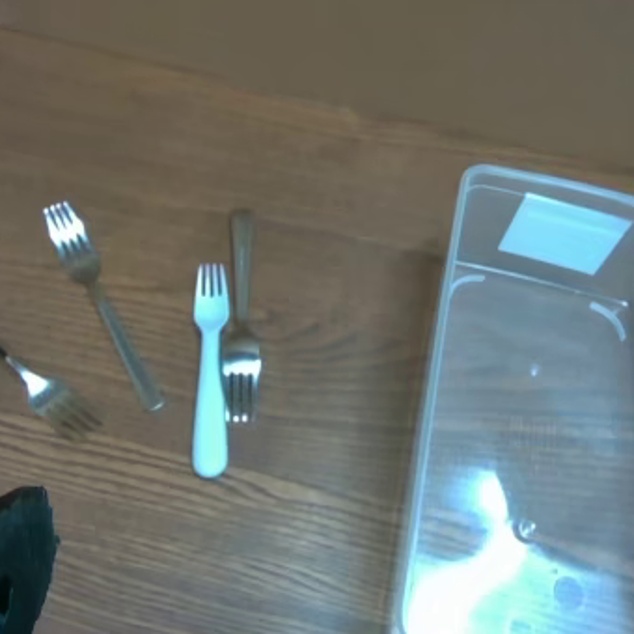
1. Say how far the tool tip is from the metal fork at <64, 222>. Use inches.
Approximately 17.3 in
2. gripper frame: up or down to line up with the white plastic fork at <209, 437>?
Down
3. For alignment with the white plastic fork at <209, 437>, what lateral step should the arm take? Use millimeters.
91 mm to the left
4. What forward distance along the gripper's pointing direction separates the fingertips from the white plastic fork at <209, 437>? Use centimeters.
Approximately 24.4 cm
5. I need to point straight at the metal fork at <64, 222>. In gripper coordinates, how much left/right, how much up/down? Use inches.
8.7 in to the left and 2.9 in down
